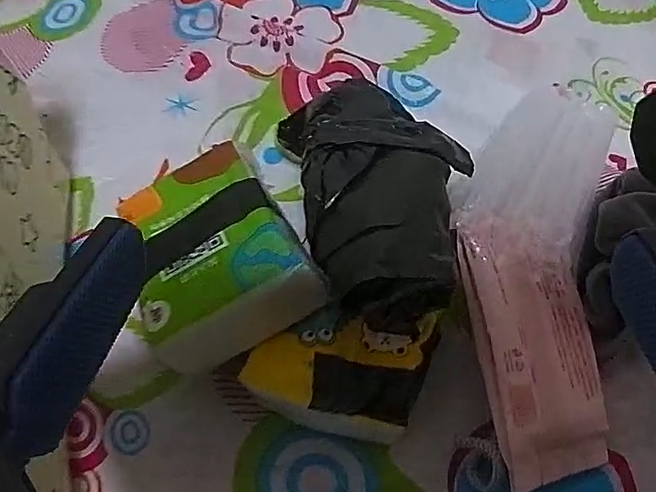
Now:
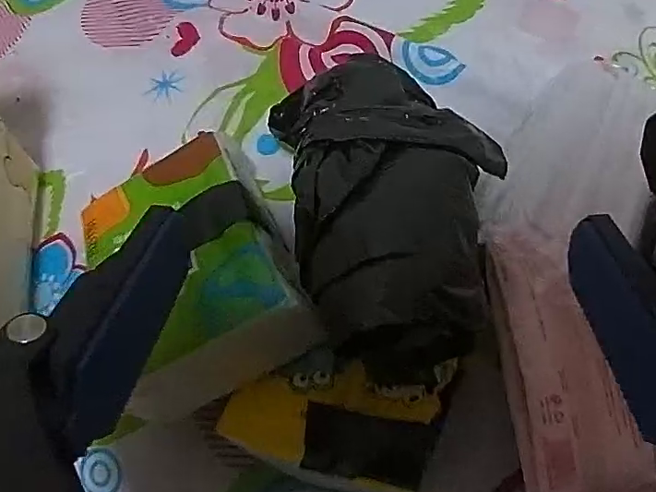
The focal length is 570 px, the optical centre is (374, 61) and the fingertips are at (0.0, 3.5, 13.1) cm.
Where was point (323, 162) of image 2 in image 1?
[328, 161]
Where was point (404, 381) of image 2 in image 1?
[394, 330]
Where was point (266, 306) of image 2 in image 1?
[283, 270]
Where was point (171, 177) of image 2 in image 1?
[198, 176]
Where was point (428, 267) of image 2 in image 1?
[414, 238]
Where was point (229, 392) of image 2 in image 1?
[249, 348]
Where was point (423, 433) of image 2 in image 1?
[409, 378]
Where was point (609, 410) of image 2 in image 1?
[562, 364]
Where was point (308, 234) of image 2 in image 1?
[317, 214]
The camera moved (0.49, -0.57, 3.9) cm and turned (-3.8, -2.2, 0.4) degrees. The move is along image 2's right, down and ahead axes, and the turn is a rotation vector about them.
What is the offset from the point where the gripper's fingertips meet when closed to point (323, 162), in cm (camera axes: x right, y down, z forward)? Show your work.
In image 1: (328, 161)
Lens distortion: small
With the camera's turn undone = (328, 161) rotated by (3.8, 2.2, -0.4) degrees = (351, 122)
Disparity in y = 122 - 162 = -40 px
Pixels from centre = 122 - 61 = 61 px
Depth = (focal length · move down - pixels from centre · move ahead) / disparity = (570 · (-0.57) - 61 · 3.9) / (-40) = (-324.9 - 237.9) / (-40) = -562.8 / (-40) = 14.1 cm
Right of the camera = (x - centre x) · depth / focal length = (323 - 374) · 14.1 / 570 = -1.3 cm
Down from the camera = (y - centre y) · depth / focal length = (162 - 61) · 14.1 / 570 = 2.5 cm
From the fingertips = (right, down, depth) - fingertips = (-1.3, 2.5, 14.1) - (0.0, 3.5, 13.1) = (-1.3, -1.0, 1.0) cm
Between the fingers? maybe
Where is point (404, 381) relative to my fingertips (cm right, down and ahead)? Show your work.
In image 1: (394, 330)
Lens distortion: too large to triangulate
Estimated depth ≈ 11.7 cm
Right of the camera ≈ 0.7 cm
Down from the camera ≈ 7.4 cm
From the fingertips = (right, down, depth) - fingertips = (0.7, 7.4, 11.7) - (0.0, 3.5, 13.1) = (0.7, 3.9, -1.4) cm
Between the fingers? no
